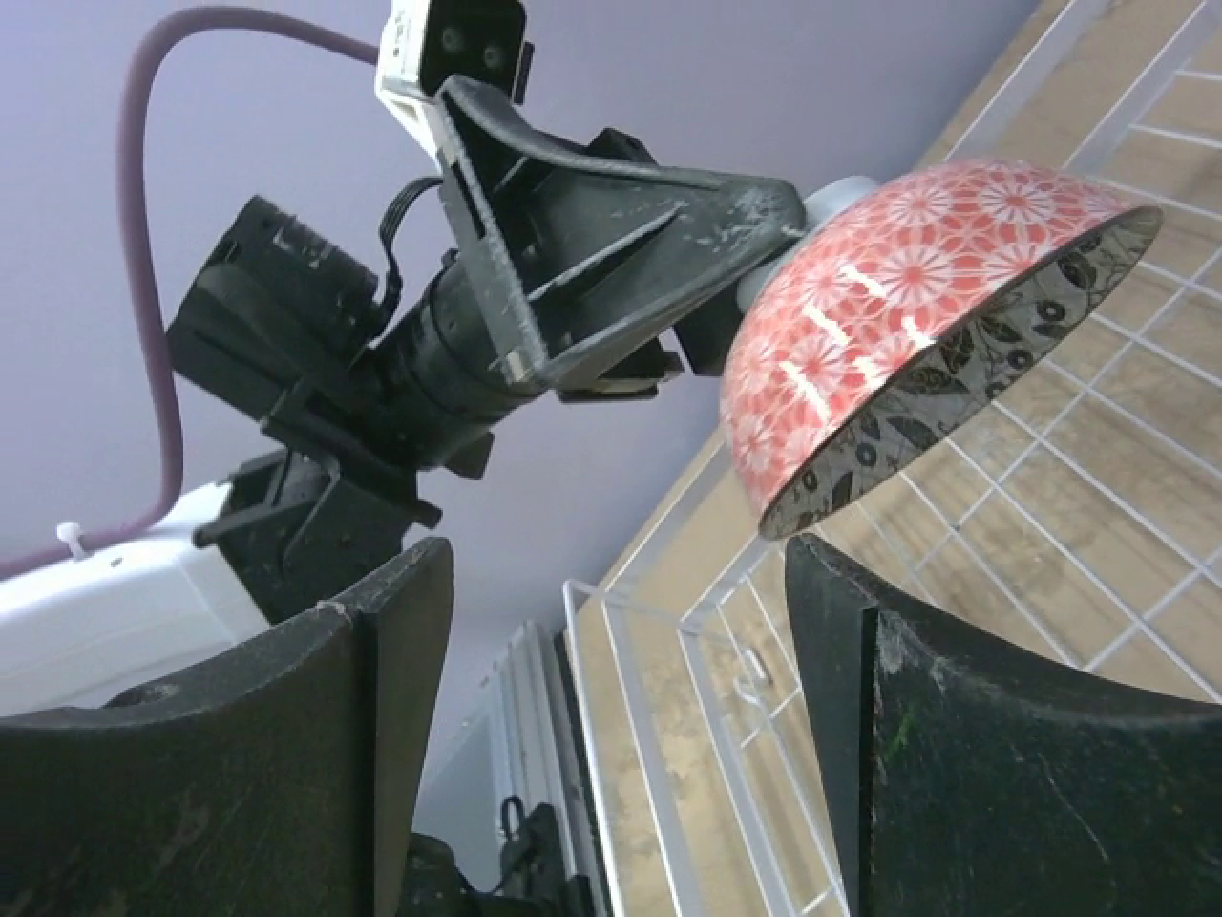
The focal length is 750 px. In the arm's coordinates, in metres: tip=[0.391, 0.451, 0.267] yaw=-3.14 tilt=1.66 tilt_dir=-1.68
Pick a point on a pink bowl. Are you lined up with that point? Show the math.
Pink bowl: at (936, 291)
Spot straight below the gripper: (1201, 838)
Offset right in the image ≈ 0.071 m (measured parallel to the ground, though from here the point appears left of the landing spot)
Offset up in the image ≈ 0.026 m
Image right, in the arm's axes = (cos(yaw), sin(yaw)) = (cos(-3.14), sin(-3.14)) = (-1.000, -0.002)
Image up, in the arm's axes = (-sin(yaw), cos(yaw)) = (0.002, -1.000)
Move = offset right * image right + offset up * image up = 0.071 * (-1.000, -0.002) + 0.026 * (0.002, -1.000) = (-0.071, -0.026) m
Goal = tip + move = (0.391, 0.451) + (-0.071, -0.026) = (0.320, 0.425) m
Distance to move = sqrt((-0.071)^2 + (-0.026)^2) = 0.076 m
Lined up (within 0.02 m)? 0.076 >= 0.02, so no
